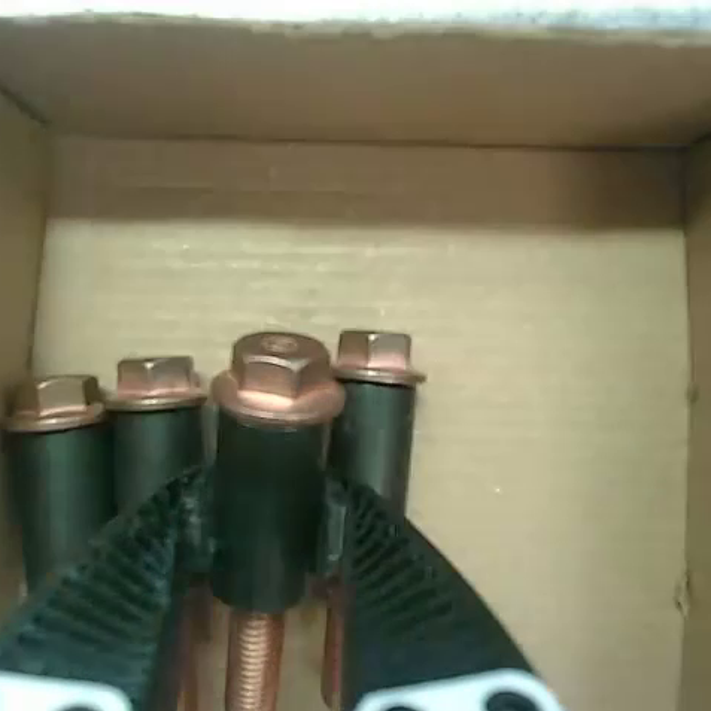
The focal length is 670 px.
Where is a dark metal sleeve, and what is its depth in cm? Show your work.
Position in the image: (270, 468)
Opposite edges: (214, 510), (318, 519)
Apparent size = sqrt((318 - 214)^2 + (519 - 510)^2) = 104 px
Real size ≈ 1.7 cm
Distance from the camera = focal length * real size / apparent size = 670 * 1.7 / 104 = 11.0 cm
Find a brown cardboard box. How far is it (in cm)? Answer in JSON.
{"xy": [94, 190], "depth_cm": 14.8}
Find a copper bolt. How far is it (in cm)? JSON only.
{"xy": [257, 634], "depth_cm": 11.6}
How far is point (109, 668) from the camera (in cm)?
7.9
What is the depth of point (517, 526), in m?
0.146
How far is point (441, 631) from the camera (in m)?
0.086
